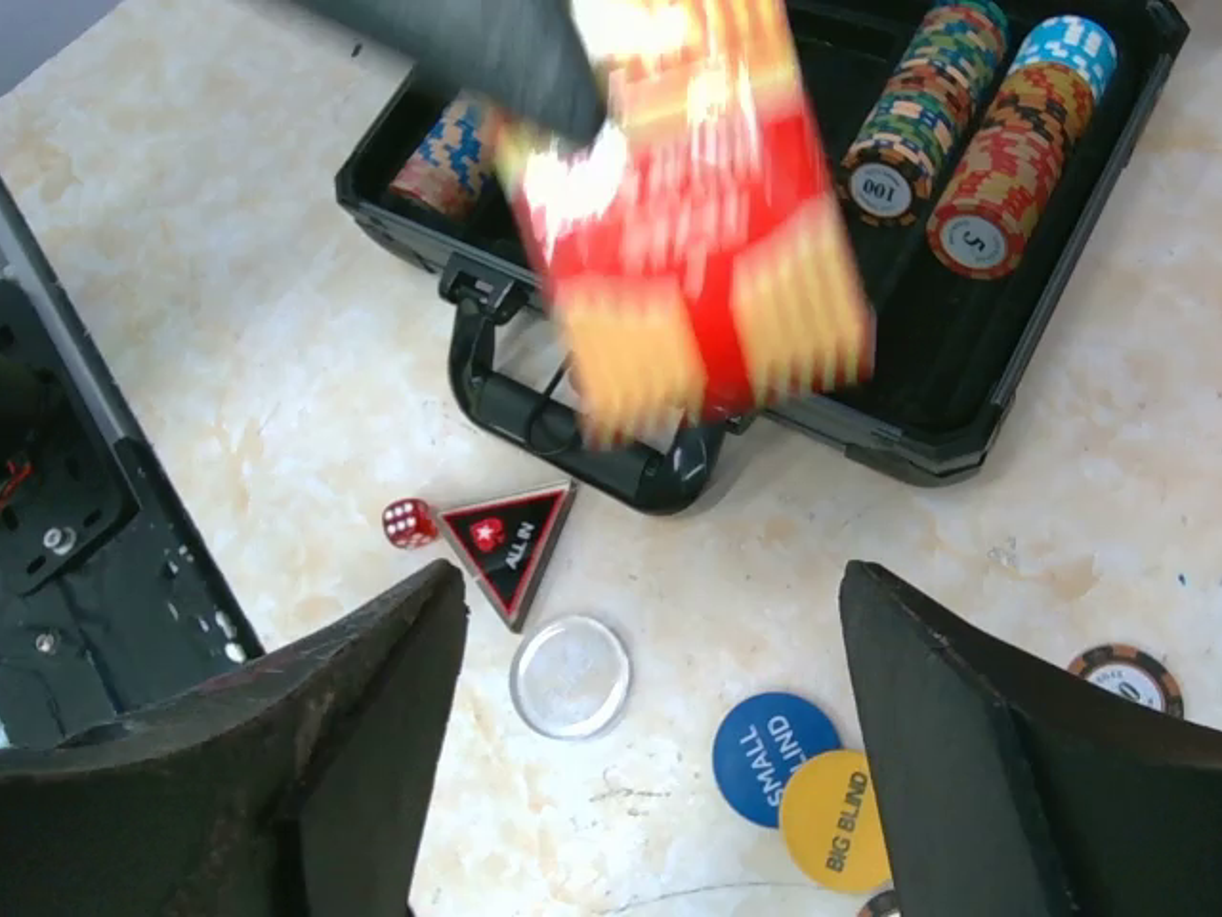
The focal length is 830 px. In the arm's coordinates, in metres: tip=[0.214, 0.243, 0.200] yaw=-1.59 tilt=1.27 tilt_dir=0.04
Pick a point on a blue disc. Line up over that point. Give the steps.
Blue disc: at (778, 730)
Going straight down, the gripper lands at: (766, 700)
Error right in the picture ≈ 0.004 m
Error up in the picture ≈ -0.011 m
Picture right, in the arm's axes = (cos(yaw), sin(yaw)) = (cos(-1.59), sin(-1.59)) = (-0.019, -1.000)
Picture up, in the arm's axes = (-sin(yaw), cos(yaw)) = (1.000, -0.019)
Move = error right · picture right + error up · picture up = 0.004 · (-0.019, -1.000) + (-0.011) · (1.000, -0.019) = (-0.011, -0.004) m
New position = tip + move = (0.214, 0.243) + (-0.011, -0.004) = (0.203, 0.239) m
Length of the move = √((-0.011)² + (-0.004)²) = 0.012 m
Lined up before the move (within 0.02 m)? 0.012 < 0.02, so yes
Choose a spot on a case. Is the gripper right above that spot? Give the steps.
Case: at (913, 425)
Going straight down, the gripper lands at: (766, 700)
Error right in the picture ≈ 0.062 m
Error up in the picture ≈ 0.090 m
Picture right, in the arm's axes = (cos(yaw), sin(yaw)) = (cos(-1.59), sin(-1.59)) = (-0.019, -1.000)
Picture up, in the arm's axes = (-sin(yaw), cos(yaw)) = (1.000, -0.019)
Move = error right · picture right + error up · picture up = 0.062 · (-0.019, -1.000) + 0.090 · (1.000, -0.019) = (0.089, -0.064) m
New position = tip + move = (0.214, 0.243) + (0.089, -0.064) = (0.303, 0.179) m
Length of the move = √(0.089² + (-0.064)²) = 0.110 m
Lined up (within 0.02 m)? 0.110 ≥ 0.02, so no
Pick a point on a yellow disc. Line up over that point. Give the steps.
Yellow disc: at (829, 803)
Going straight down, the gripper lands at: (766, 700)
Error right in the picture ≈ 0.022 m
Error up in the picture ≈ -0.037 m
Picture right, in the arm's axes = (cos(yaw), sin(yaw)) = (cos(-1.59), sin(-1.59)) = (-0.019, -1.000)
Picture up, in the arm's axes = (-sin(yaw), cos(yaw)) = (1.000, -0.019)
Move = error right · picture right + error up · picture up = 0.022 · (-0.019, -1.000) + (-0.037) · (1.000, -0.019) = (-0.037, -0.021) m
New position = tip + move = (0.214, 0.243) + (-0.037, -0.021) = (0.177, 0.222) m
Length of the move = √((-0.037)² + (-0.021)²) = 0.043 m
Lined up before the move (within 0.02 m)? 0.043 ≥ 0.02, so no
